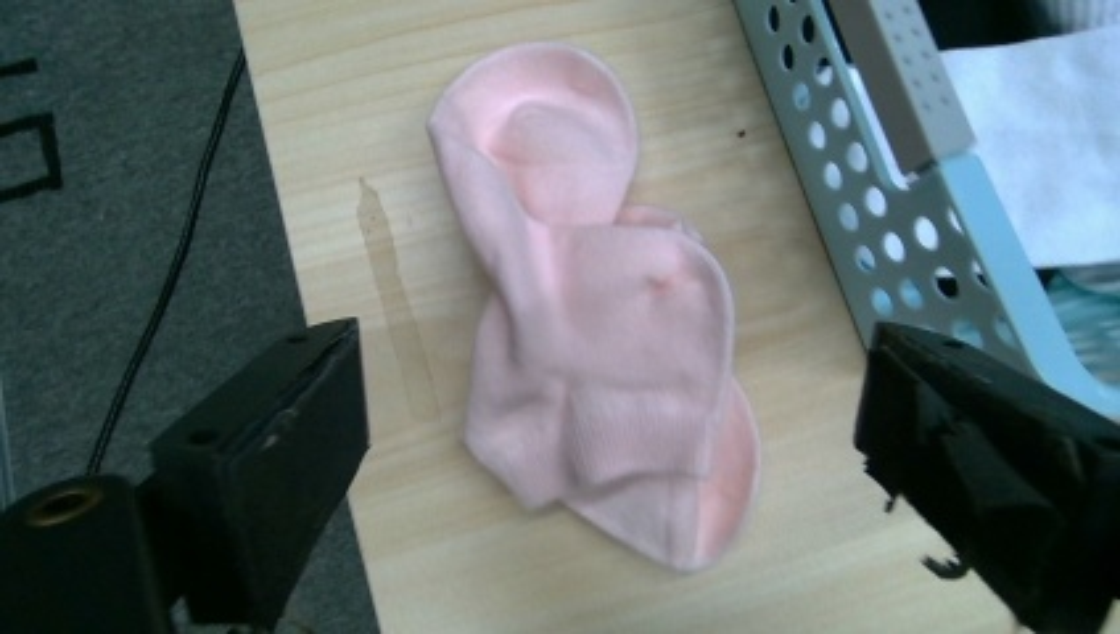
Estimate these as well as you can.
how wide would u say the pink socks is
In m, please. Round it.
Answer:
0.08
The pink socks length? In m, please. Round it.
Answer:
0.18
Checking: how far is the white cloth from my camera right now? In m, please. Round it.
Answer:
0.20
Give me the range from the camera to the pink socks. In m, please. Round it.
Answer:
0.19
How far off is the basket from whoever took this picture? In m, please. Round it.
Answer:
0.18
